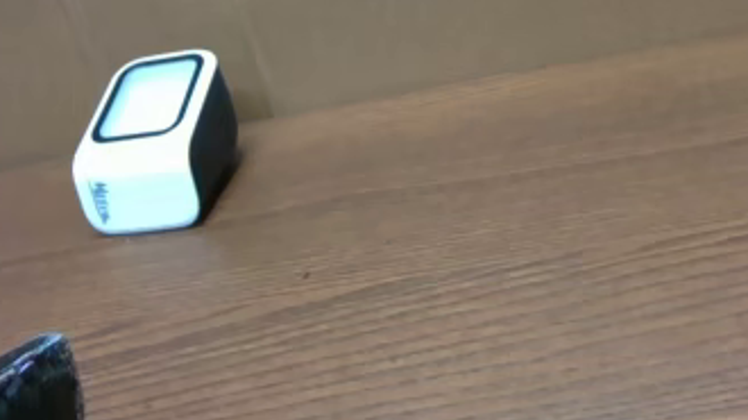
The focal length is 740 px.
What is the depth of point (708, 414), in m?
0.29
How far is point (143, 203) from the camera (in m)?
0.51
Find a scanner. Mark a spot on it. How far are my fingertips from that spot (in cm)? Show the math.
Where the fingertips would meet: at (429, 375), depth ≈ 9.5 cm
Scanner: at (155, 144), depth ≈ 50.2 cm
Ahead = object depth - fingertip depth = 50.2 - 9.5 = 40.7 cm
Right of the fingertips ≈ -18.8 cm
Down from the fingertips ≈ -0.8 cm
Distance = √(ahead² + right² + down²) = √(40.7² + (-18.8)² + (-0.8)²) = 44.8 cm
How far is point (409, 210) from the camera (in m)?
0.48
